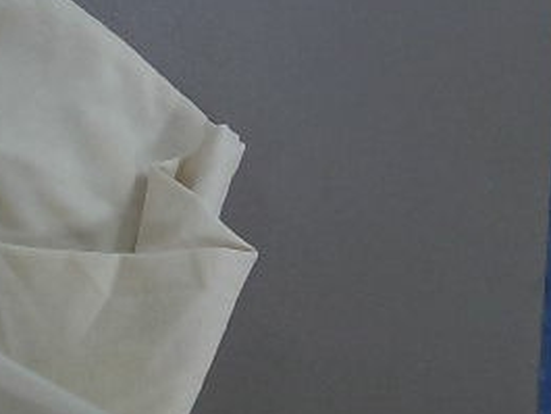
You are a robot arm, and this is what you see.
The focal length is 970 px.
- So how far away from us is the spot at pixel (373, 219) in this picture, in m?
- 0.346 m
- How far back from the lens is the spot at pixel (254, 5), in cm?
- 33.4 cm
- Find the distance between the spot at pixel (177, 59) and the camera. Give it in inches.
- 12.3 in
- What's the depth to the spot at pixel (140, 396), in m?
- 0.265 m
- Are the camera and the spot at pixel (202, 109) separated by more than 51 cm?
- no
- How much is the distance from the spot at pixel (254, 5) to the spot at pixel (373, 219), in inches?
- 3.4 in
